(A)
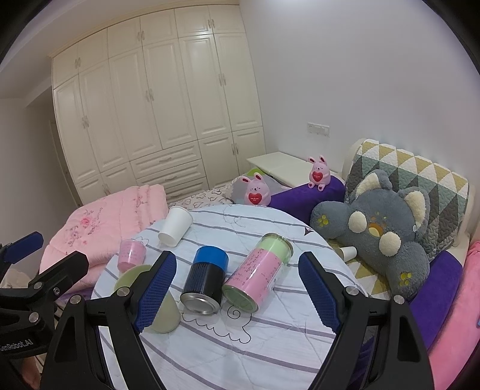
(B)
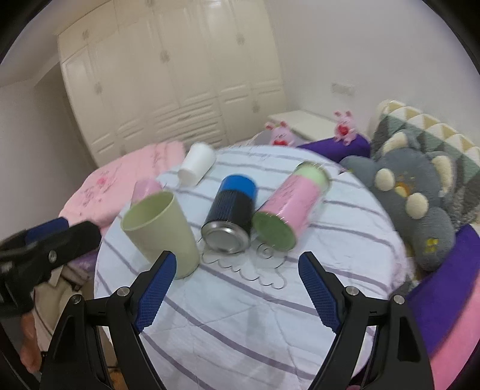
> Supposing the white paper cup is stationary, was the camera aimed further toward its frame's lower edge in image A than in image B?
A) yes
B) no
B
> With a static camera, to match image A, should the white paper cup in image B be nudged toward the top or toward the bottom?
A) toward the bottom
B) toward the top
A
